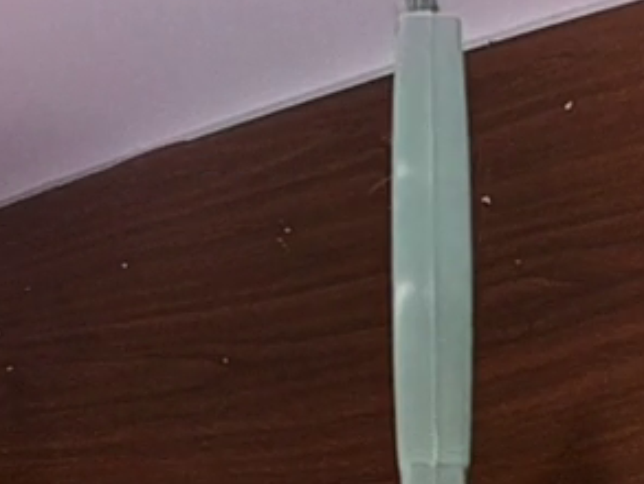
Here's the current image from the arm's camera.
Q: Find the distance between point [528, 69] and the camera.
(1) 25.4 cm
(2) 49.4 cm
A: (2)
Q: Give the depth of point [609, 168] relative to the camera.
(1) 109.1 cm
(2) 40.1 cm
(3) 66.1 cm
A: (2)
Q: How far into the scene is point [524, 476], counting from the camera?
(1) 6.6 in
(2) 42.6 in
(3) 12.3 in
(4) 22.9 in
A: (3)
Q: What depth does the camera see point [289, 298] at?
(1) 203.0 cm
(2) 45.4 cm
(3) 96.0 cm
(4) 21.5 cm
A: (2)
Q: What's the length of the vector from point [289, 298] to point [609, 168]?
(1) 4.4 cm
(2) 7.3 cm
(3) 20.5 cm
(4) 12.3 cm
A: (3)
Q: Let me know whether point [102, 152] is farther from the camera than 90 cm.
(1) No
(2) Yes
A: (1)
